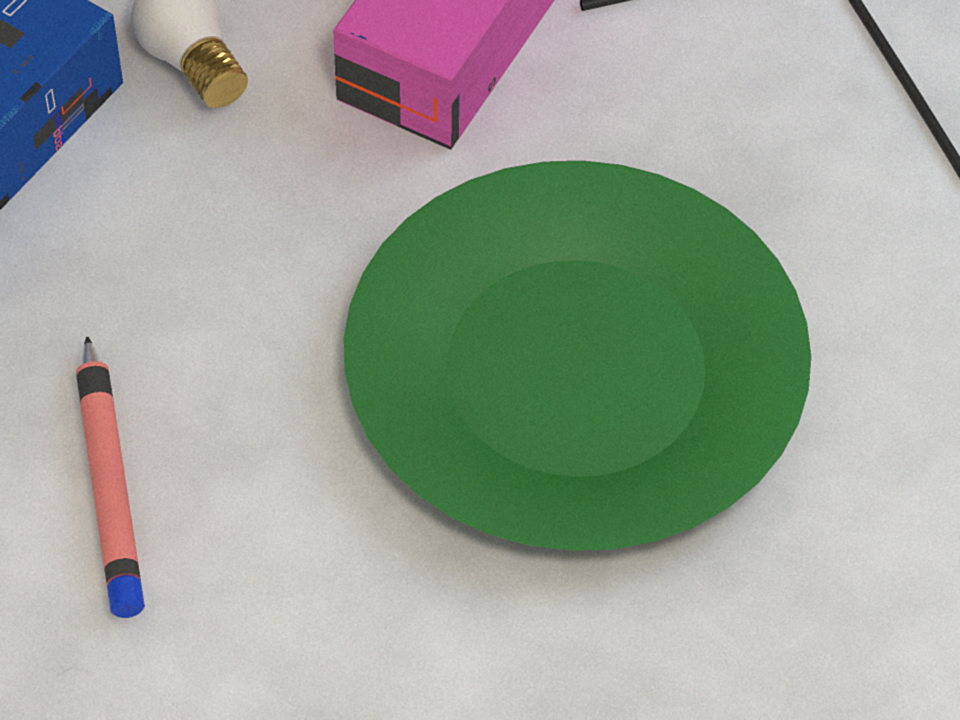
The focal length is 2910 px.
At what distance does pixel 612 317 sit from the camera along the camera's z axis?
911mm

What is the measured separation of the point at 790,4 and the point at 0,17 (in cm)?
26.5

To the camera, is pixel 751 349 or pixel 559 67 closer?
pixel 751 349

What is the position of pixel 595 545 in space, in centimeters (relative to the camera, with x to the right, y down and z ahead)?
(3.4, 5.4, 85.4)

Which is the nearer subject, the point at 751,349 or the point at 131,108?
the point at 751,349

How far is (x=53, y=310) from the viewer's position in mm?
915

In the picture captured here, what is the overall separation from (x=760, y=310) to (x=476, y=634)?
13.9 centimetres

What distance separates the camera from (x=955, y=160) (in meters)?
0.95

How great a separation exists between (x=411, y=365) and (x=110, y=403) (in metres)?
0.09

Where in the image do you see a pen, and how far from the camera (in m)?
[109, 485], 0.869 m

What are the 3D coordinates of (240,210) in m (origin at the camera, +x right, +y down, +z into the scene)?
(-0.077, -0.048, 0.937)

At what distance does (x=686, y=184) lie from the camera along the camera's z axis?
0.94 metres

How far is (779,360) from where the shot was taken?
0.89 m

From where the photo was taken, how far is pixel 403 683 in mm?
845

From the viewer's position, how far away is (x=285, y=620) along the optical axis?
856 mm

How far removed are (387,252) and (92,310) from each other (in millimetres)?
95

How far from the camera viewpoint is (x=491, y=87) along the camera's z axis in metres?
0.96
